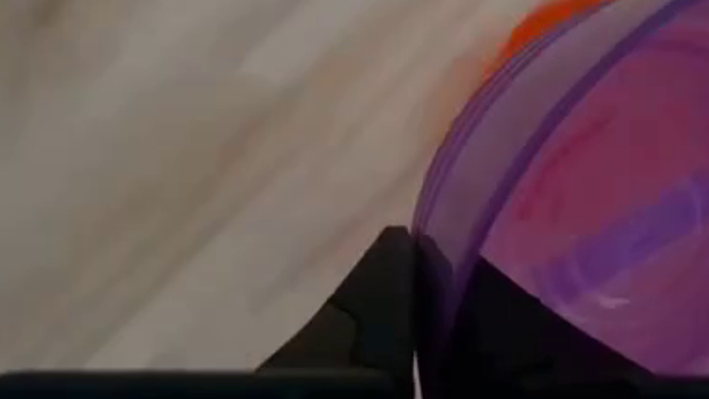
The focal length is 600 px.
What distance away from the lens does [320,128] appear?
26.9 centimetres

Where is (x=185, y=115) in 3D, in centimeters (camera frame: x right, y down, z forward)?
(-7.2, -3.6, 25.6)

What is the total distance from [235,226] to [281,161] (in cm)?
3.4

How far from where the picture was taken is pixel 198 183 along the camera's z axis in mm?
258

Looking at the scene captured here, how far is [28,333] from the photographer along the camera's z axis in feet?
0.801

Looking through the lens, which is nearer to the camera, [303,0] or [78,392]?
[78,392]

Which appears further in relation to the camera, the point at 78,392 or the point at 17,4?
the point at 17,4

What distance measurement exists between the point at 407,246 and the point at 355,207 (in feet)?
0.580

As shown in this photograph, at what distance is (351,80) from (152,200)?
0.333ft

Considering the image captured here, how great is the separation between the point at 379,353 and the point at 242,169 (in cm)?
20.6

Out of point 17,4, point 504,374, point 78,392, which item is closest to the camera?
point 78,392

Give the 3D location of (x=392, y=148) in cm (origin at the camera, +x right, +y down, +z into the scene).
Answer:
(1.8, -2.4, 27.6)

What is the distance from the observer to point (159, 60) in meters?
0.253

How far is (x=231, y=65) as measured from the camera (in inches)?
10.22

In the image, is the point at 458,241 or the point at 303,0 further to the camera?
the point at 303,0

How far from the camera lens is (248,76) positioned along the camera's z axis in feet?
0.857

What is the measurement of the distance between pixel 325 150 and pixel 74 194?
10.6 centimetres

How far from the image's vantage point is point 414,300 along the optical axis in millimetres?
83

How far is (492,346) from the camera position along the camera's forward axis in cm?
6.6

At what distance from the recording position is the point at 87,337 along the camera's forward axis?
249 mm

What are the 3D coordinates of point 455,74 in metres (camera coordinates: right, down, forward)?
(0.048, -0.060, 0.282)

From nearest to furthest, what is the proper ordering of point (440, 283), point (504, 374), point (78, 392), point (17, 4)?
point (78, 392)
point (504, 374)
point (440, 283)
point (17, 4)

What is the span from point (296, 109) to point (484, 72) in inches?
3.69
